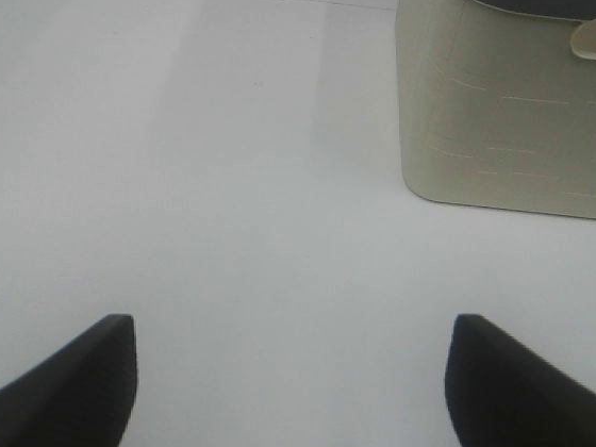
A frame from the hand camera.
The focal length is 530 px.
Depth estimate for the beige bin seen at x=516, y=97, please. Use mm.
373 mm
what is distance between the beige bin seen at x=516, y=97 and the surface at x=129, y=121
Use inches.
14.1 in
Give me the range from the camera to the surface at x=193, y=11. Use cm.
66.3 cm
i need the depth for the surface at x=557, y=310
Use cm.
42.2 cm
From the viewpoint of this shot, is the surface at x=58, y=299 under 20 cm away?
No
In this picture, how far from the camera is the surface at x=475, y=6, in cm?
32.8 cm
